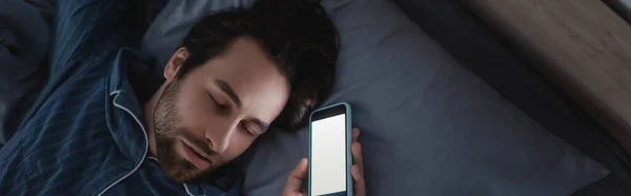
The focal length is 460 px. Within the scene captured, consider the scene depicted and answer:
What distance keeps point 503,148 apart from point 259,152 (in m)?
0.46

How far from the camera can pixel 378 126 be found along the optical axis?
2.73 feet

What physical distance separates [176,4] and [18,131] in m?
0.42

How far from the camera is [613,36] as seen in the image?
44 centimetres

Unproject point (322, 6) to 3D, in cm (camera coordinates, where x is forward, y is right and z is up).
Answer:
(95, 1, 19)

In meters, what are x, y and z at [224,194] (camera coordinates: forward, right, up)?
(0.88, -0.17, -0.18)

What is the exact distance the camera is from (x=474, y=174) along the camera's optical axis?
0.72 m

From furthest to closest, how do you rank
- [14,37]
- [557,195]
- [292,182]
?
1. [14,37]
2. [292,182]
3. [557,195]

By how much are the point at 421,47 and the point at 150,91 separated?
1.96ft

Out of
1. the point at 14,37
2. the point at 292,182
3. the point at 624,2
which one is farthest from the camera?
the point at 14,37

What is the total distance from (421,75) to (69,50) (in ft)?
2.48

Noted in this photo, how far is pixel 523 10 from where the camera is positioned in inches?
24.8

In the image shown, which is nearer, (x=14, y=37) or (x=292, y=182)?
(x=292, y=182)

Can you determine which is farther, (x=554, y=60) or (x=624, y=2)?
(x=554, y=60)

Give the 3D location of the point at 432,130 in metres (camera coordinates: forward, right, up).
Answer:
(0.77, 0.20, -0.05)

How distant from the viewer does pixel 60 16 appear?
1.05 meters

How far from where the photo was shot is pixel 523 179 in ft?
2.30

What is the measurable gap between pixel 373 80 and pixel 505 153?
0.26 metres

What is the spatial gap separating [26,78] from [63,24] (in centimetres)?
14

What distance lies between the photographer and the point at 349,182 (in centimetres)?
77

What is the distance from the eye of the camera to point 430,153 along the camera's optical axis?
762 millimetres

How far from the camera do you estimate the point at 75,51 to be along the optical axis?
1.00 metres

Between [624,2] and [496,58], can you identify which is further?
[496,58]
